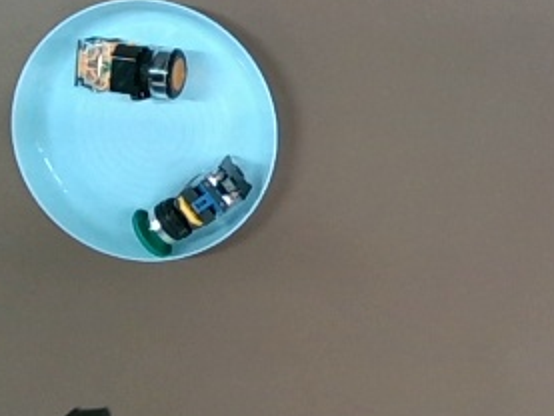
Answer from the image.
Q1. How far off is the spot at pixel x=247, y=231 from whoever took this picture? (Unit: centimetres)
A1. 57.9 centimetres

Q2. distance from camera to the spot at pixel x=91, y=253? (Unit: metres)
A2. 0.602 metres

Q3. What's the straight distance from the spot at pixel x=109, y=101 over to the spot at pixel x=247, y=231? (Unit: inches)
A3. 5.3 inches

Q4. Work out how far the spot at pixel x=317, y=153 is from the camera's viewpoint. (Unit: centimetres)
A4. 55.6 centimetres

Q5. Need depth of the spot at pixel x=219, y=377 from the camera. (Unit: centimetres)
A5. 61.2 centimetres

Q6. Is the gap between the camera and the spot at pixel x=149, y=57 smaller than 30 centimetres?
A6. No

